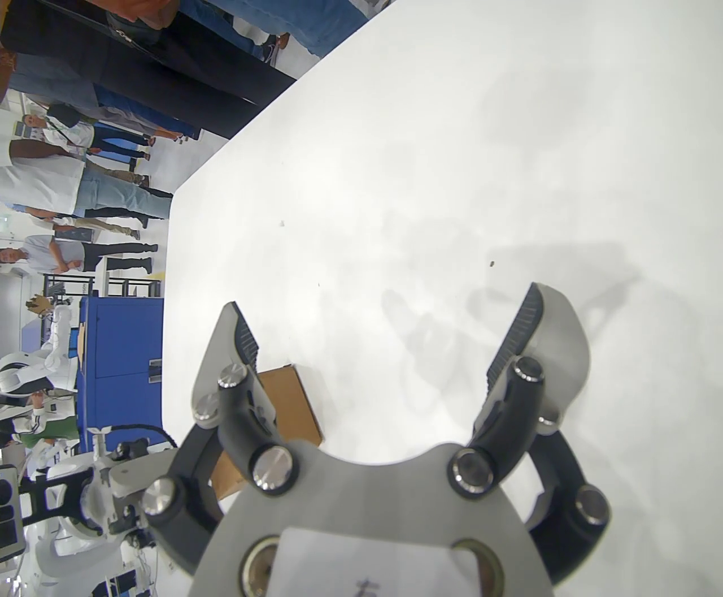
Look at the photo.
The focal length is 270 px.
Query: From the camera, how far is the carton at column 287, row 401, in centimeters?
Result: approximately 26.1 centimeters
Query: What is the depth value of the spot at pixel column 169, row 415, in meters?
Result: approximately 0.564 meters
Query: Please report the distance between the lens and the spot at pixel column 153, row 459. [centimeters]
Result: approximately 22.4 centimeters
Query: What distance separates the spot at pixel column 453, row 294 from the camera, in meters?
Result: approximately 0.190 meters
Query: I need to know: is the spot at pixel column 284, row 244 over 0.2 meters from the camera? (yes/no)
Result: yes
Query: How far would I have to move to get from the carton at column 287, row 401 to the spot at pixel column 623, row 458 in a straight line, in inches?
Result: approximately 9.9 inches
